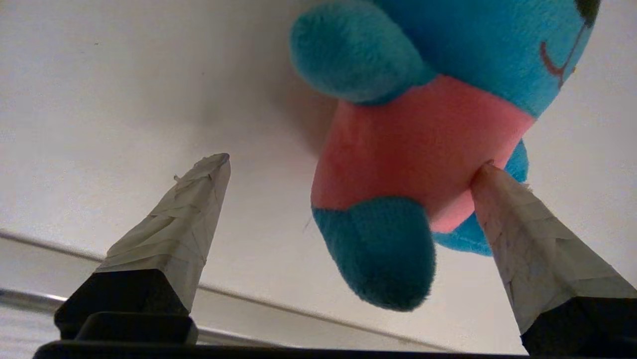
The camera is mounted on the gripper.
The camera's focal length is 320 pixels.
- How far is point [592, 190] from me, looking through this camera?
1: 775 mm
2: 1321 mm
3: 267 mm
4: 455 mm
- 3
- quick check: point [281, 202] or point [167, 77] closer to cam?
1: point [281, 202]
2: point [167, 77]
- 2
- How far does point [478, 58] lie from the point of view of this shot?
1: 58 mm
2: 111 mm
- 2
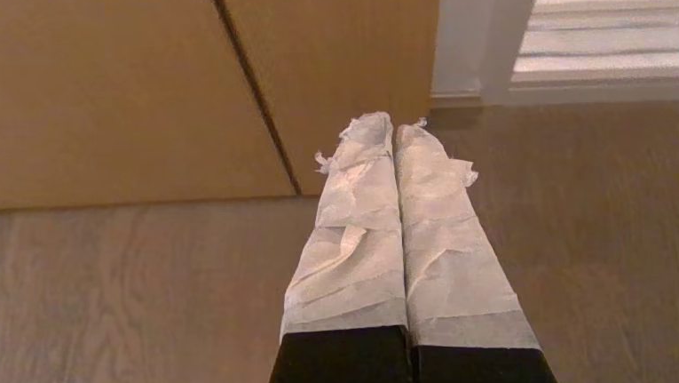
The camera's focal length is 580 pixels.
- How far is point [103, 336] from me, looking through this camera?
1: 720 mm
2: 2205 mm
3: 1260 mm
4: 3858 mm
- 1
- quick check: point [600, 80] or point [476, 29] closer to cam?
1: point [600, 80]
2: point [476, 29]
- 2
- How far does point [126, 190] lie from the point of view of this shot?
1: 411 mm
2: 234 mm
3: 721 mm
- 3
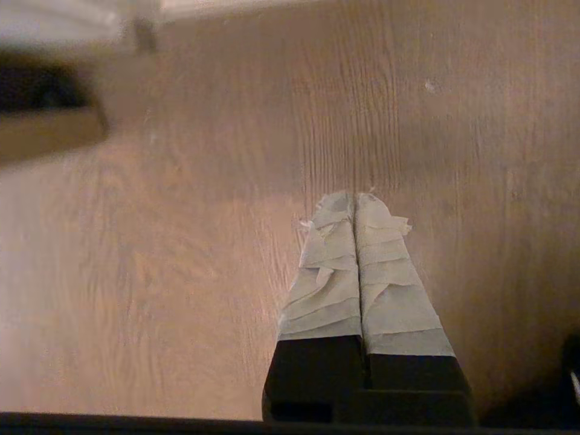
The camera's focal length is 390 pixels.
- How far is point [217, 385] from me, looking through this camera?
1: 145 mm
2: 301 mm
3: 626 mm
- 3
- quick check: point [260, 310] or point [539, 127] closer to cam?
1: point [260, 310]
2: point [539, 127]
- 2
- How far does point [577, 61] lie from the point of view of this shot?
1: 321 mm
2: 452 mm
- 2
